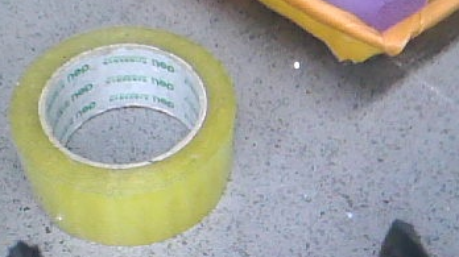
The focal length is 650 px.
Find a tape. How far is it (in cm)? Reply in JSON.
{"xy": [110, 69], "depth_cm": 35.5}
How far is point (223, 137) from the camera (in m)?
0.312
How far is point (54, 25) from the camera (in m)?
0.420
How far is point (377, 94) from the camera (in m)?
0.395
